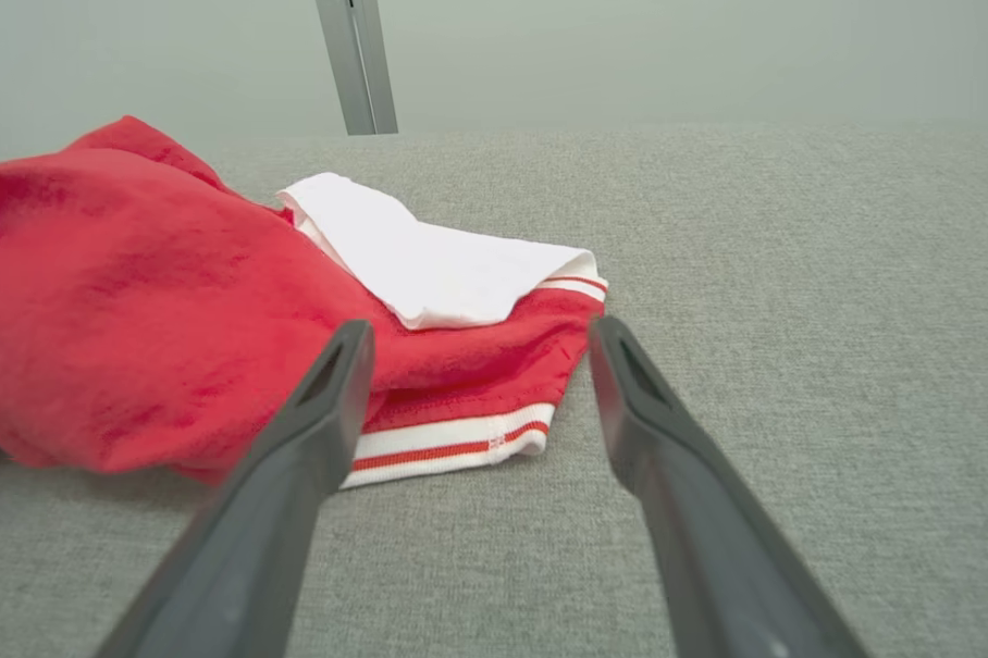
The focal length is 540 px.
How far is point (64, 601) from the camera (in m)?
0.154
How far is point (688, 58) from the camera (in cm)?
62.3
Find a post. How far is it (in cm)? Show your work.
Position in the image: (346, 20)
Edges: (320, 22), (378, 10)
Span in pixels = √((378 − 320)² + (22 − 10)²) = 59 px
True span ≈ 7.4 cm
Distance from the camera = focal length × true span ÷ span in pixels = 540 × 7.4 ÷ 59 = 67.7 cm
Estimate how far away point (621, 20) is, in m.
0.607
